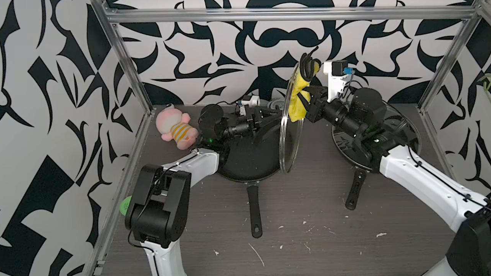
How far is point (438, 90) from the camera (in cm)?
118.3
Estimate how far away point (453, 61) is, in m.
1.078
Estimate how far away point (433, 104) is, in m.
1.223
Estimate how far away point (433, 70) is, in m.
1.154
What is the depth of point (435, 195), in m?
0.497
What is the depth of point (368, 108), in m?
0.572
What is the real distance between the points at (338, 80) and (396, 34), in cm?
53.5
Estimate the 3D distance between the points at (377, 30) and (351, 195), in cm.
58.2
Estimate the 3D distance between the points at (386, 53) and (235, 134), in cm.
68.9
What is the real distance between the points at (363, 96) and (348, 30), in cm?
52.4
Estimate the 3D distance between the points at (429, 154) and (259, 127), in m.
0.722
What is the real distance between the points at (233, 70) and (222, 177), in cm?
44.3
